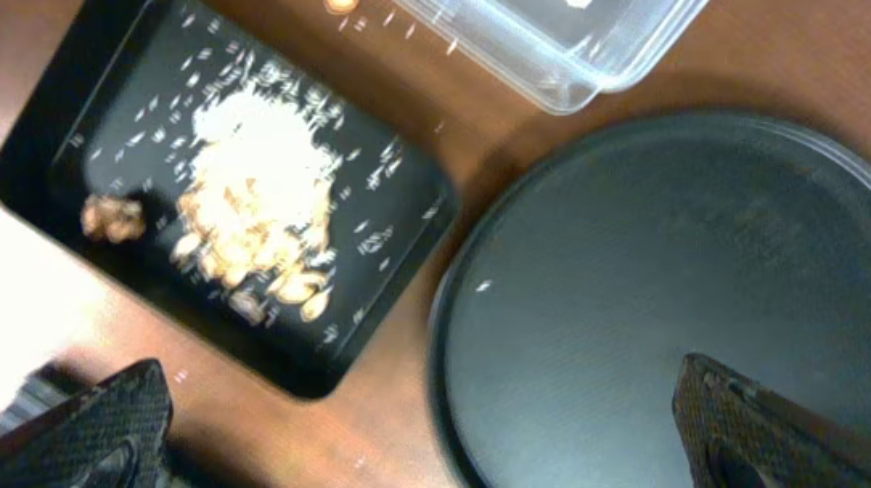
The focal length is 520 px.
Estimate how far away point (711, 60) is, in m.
0.361
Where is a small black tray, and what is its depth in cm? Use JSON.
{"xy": [153, 53], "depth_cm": 36.6}
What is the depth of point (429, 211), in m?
0.373
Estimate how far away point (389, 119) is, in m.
0.370
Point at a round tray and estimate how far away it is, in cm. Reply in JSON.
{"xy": [706, 236], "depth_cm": 37.1}
